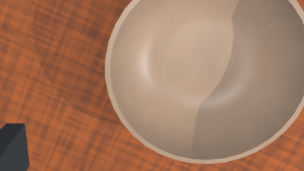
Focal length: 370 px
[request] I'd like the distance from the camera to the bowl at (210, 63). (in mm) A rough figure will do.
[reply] Estimated at 237 mm.
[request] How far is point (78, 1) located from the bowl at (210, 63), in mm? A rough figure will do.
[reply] 92 mm
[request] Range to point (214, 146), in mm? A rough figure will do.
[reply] Roughly 236 mm.
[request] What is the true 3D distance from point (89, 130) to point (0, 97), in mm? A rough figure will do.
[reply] I'd say 65 mm.
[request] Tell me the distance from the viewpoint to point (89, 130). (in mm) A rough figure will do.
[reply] I'd estimate 258 mm.
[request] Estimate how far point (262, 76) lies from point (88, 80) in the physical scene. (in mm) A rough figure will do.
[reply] Approximately 114 mm.
